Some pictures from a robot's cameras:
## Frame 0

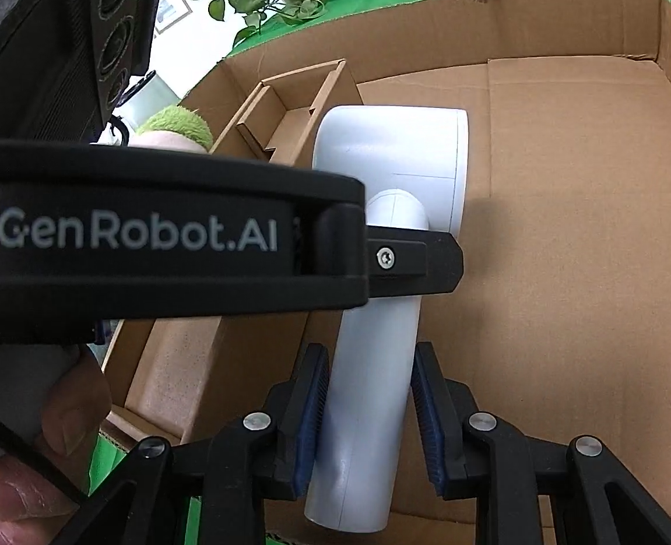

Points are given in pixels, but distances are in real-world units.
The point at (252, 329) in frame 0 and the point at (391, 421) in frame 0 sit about 0.08 m from each other.
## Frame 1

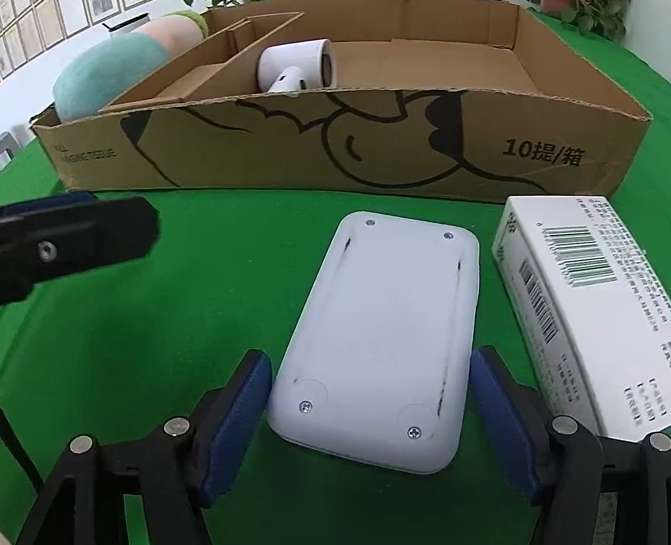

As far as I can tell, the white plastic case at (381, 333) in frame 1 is 0.11 m from the camera.
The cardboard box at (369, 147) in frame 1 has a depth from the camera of 0.18 m.
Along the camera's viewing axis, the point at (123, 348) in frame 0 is 0.17 m out.
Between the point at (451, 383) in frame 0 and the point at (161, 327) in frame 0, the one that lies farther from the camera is the point at (161, 327) in frame 0.
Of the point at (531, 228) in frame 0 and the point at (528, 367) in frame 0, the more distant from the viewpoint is the point at (531, 228) in frame 0.
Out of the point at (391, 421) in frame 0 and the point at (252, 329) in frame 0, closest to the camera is the point at (391, 421) in frame 0.
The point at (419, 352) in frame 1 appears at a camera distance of 0.11 m.
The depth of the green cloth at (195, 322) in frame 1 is 0.16 m.
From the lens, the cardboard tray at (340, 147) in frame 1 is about 0.18 m away.
